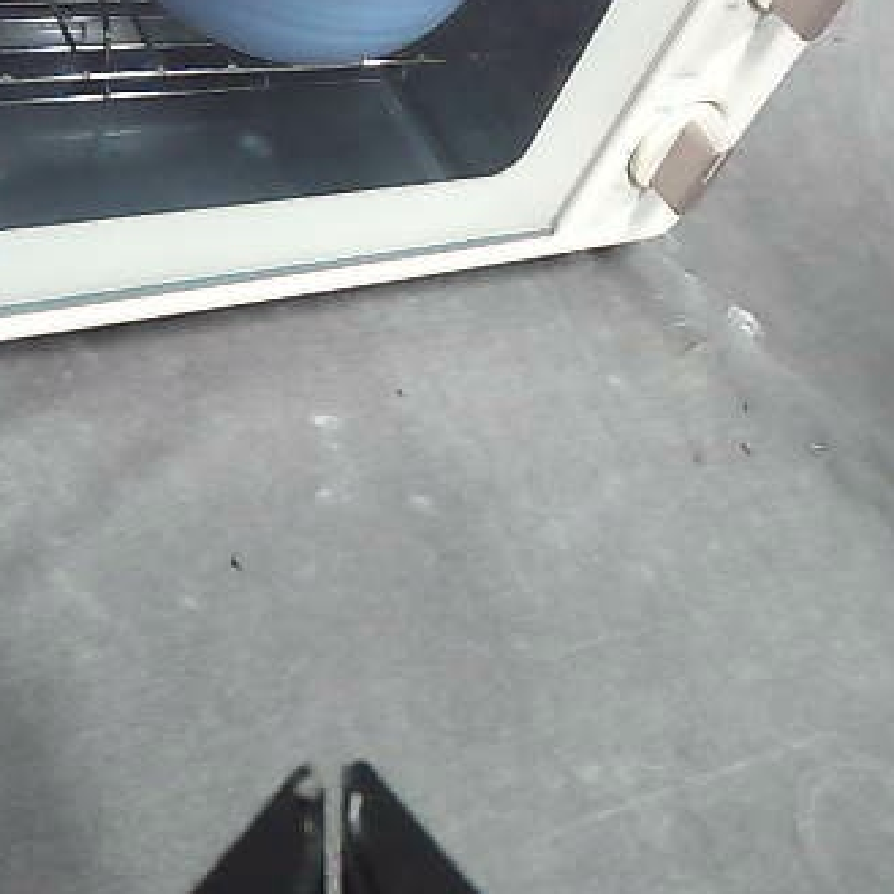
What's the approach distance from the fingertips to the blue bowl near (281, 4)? About 25.1 cm
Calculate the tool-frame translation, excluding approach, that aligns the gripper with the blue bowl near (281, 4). Left: 1.6 cm; up: 8.1 cm
